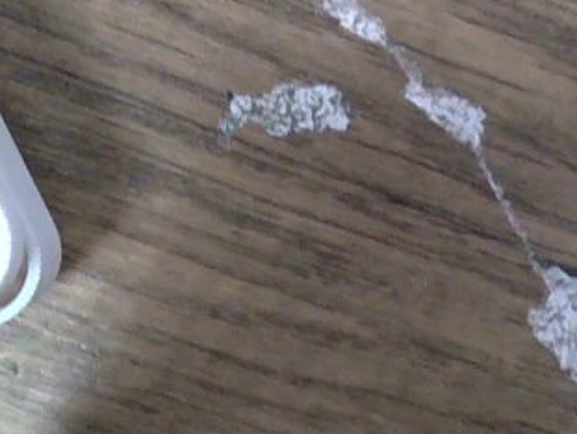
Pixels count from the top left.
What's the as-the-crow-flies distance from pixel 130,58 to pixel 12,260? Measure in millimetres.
30
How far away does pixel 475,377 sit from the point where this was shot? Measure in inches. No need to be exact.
4
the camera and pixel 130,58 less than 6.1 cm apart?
No
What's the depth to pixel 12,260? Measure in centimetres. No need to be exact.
8
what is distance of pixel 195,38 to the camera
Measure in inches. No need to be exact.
4
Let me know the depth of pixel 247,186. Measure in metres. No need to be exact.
0.10
